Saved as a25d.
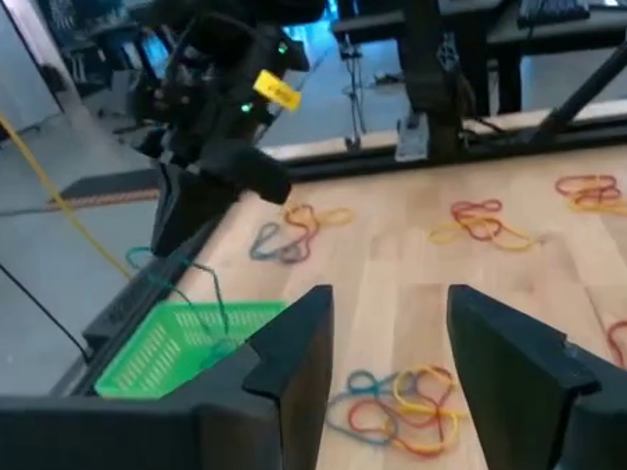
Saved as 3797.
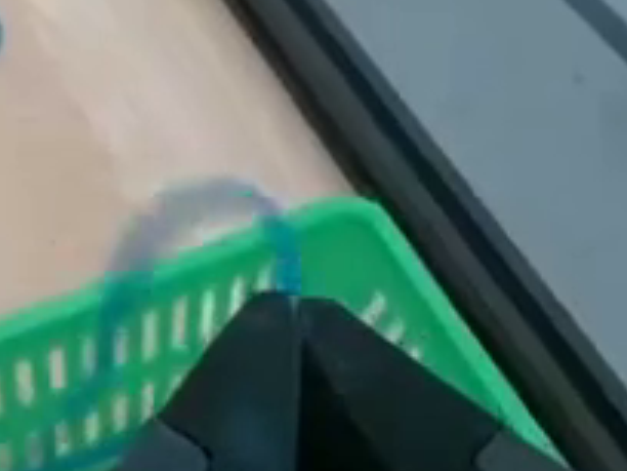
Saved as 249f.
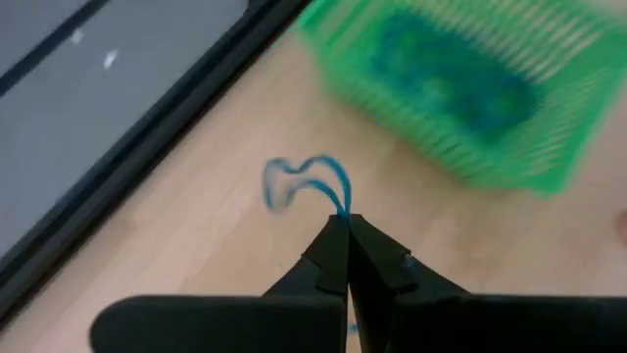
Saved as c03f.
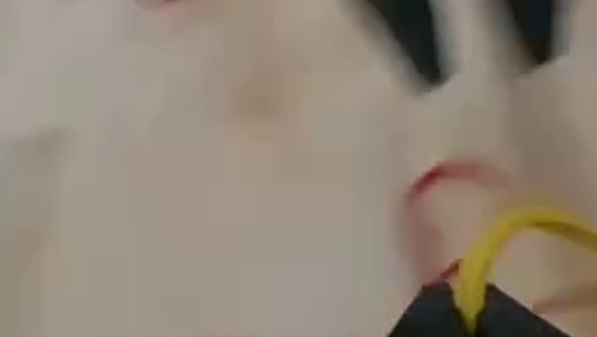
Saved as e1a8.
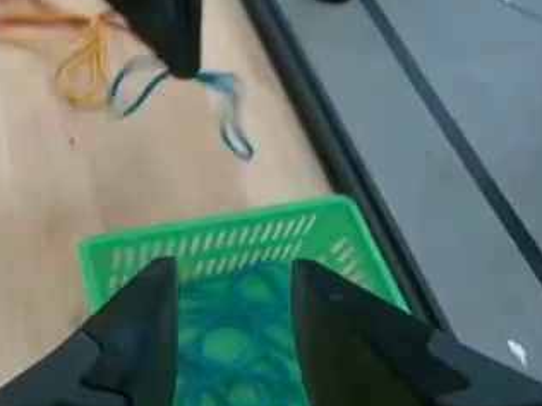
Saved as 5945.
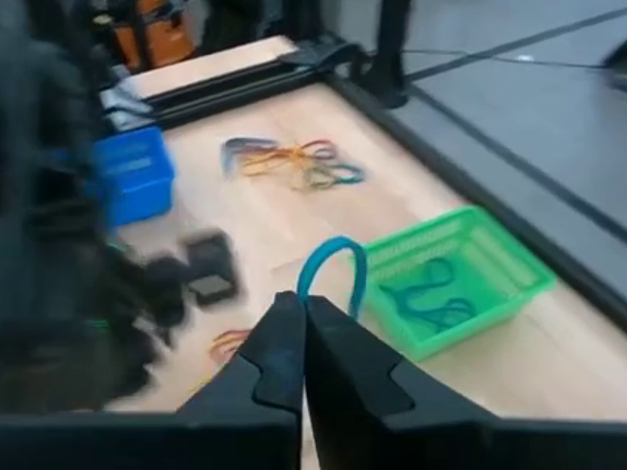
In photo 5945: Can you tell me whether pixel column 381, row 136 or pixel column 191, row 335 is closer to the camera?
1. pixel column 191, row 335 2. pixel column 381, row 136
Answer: 1
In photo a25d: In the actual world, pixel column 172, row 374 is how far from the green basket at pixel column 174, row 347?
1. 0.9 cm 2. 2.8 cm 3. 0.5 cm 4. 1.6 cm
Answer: 2
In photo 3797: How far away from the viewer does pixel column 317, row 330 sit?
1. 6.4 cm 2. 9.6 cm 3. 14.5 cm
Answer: 2
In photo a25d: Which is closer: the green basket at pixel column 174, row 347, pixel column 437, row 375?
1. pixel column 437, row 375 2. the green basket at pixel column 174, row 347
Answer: 1
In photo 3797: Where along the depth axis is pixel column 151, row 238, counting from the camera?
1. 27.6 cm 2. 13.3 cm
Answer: 1
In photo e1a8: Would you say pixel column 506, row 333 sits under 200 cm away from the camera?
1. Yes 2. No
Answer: 1
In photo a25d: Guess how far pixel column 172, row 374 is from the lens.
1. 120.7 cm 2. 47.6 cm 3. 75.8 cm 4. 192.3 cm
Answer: 2
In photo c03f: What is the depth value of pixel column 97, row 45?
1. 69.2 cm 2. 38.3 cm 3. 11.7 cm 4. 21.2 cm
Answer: 2
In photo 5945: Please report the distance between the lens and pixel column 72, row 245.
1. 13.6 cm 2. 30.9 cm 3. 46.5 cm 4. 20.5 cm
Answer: 4
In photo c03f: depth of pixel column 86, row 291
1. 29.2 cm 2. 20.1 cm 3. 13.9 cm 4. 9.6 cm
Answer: 1
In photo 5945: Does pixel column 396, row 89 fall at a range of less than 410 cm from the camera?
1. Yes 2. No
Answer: 1
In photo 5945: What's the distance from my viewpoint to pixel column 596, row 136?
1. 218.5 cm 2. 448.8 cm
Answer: 1
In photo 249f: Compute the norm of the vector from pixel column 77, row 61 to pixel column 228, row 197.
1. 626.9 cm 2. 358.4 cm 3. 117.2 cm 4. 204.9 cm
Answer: 3
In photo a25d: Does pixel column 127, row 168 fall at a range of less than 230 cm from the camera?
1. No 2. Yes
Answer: 1
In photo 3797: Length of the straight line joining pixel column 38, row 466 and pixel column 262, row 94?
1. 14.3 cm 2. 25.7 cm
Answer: 1
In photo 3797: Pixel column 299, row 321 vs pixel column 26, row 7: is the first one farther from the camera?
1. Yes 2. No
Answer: 2
